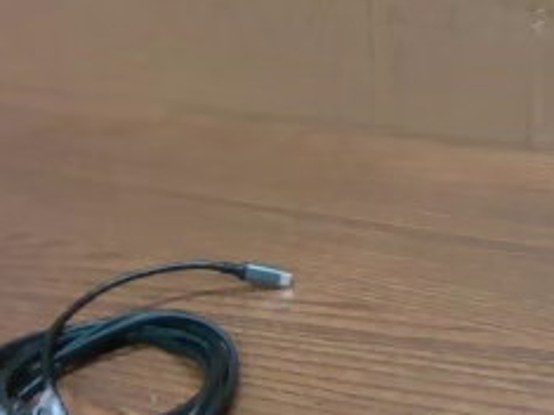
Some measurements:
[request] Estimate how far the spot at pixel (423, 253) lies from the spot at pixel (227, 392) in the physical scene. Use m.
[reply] 0.173 meters
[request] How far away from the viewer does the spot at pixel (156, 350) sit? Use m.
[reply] Estimated at 0.448 meters.
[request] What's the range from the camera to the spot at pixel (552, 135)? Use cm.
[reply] I'd say 61.4 centimeters.
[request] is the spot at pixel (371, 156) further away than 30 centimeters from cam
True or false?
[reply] true
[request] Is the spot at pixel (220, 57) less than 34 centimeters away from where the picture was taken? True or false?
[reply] false
